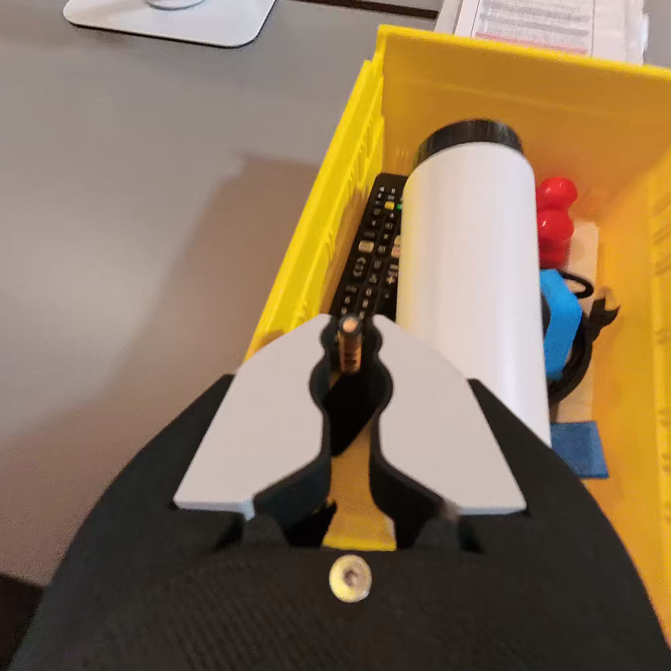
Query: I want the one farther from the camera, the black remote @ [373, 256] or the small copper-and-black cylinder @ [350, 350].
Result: the black remote
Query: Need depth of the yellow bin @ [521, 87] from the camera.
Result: ~22.1 centimetres
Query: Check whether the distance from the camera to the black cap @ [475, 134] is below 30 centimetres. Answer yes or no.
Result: yes
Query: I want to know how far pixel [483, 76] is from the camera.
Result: ~22.3 centimetres
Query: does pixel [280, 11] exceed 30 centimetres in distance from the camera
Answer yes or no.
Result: yes
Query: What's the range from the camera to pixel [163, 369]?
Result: ~25.3 centimetres
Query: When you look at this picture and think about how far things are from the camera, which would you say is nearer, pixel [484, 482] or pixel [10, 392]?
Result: pixel [484, 482]
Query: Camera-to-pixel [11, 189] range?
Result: ~32.1 centimetres
